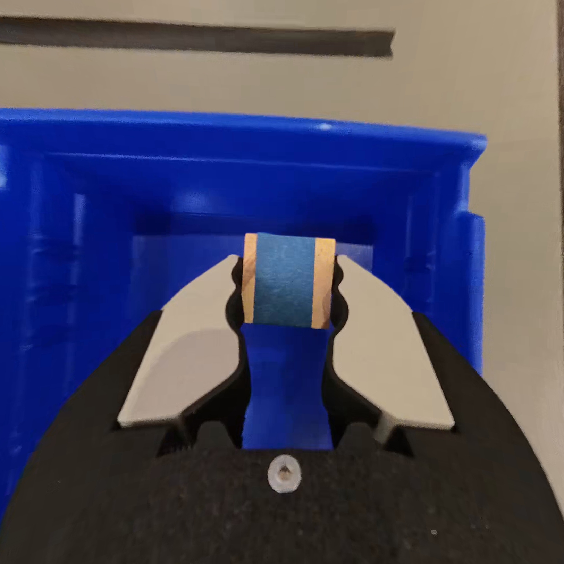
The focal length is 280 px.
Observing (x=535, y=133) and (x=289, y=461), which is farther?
(x=535, y=133)

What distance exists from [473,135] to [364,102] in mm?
135

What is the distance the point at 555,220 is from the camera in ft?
0.70

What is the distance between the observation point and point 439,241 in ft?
0.44

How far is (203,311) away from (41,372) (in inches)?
4.58

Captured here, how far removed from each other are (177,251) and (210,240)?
1.05 inches

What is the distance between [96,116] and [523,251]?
0.935ft

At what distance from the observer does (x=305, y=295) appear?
12.0 centimetres

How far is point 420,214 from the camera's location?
0.15 m

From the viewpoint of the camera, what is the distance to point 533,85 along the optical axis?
0.22 m

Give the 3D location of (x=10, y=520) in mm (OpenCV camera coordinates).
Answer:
(-45, 40, 48)

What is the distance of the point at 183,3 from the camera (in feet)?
0.74

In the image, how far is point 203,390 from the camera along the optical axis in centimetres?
6.8

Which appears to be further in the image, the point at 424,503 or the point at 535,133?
the point at 535,133

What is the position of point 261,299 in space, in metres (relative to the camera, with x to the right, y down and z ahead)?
(-0.009, 0.008, 0.121)

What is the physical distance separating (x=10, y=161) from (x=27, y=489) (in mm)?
139

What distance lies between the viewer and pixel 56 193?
14.9cm

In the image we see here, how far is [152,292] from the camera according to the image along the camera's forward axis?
21.4 cm

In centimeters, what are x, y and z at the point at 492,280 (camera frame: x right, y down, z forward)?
(16.3, -0.1, 21.3)
